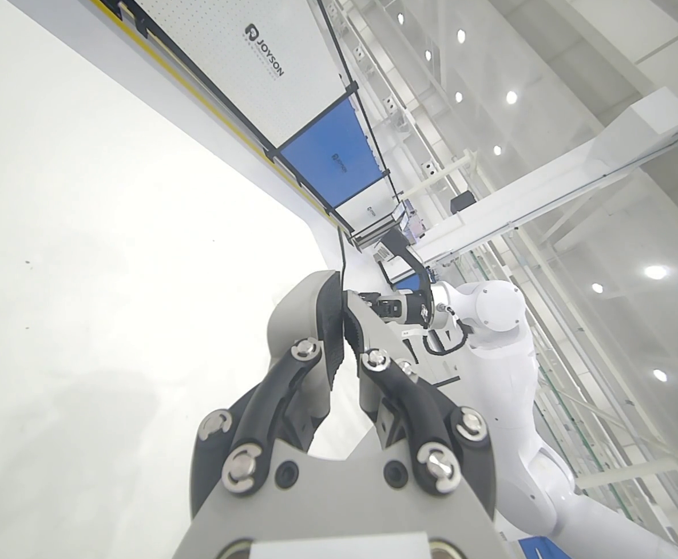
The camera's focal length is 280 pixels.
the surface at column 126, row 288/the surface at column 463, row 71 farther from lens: the surface at column 463, row 71
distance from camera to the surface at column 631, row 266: 3.0 m
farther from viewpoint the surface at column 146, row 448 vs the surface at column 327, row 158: the surface at column 327, row 158
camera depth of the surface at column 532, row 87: 3.3 m
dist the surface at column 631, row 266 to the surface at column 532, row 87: 2.5 m
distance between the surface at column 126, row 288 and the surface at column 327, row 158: 2.8 m
